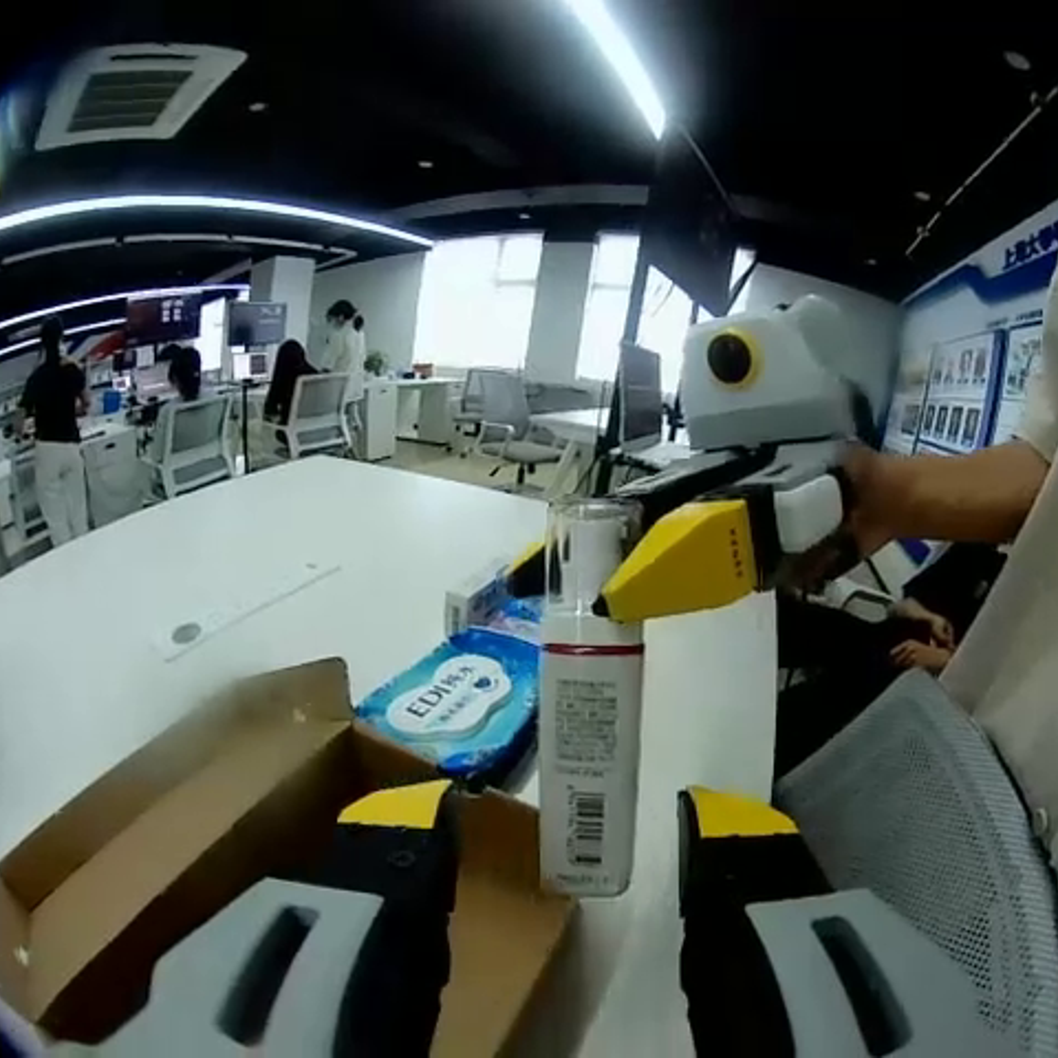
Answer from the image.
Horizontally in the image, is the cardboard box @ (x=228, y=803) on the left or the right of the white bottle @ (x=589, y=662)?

left

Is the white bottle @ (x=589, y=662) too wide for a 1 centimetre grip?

yes

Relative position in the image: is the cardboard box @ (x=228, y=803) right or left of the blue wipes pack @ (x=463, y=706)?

left

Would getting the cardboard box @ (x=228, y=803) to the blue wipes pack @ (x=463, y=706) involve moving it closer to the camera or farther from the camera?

farther

